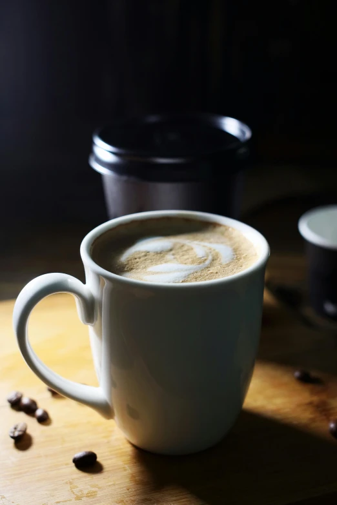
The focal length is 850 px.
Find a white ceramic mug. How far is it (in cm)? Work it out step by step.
Pixel: (161, 344)
Edges: (15, 304), (252, 369)
Apparent span = √((252 - 15)² + (369 - 304)²) = 246 px
True span ≈ 10.7 cm
Distance from the camera = focal length · true span / apparent span = 850 · 10.7 / 246 = 37.0 cm
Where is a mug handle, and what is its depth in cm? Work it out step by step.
Pixel: (84, 315)
Edges: (39, 277), (103, 416)
Apparent span = √((103 - 39)² + (416 - 277)²) = 153 px
True span ≈ 6.7 cm
Distance from the camera = focal length · true span / apparent span = 850 · 6.7 / 153 = 37.2 cm
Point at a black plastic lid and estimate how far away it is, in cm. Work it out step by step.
Pixel: (170, 147)
Edges: (93, 151), (246, 142)
Apparent span = √((246 - 93)² + (151 - 142)²) = 153 px
True span ≈ 9.4 cm
Distance from the camera = focal length · true span / apparent span = 850 · 9.4 / 153 = 52.2 cm
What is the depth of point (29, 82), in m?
0.633
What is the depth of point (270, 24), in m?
0.652
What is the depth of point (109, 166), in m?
0.495
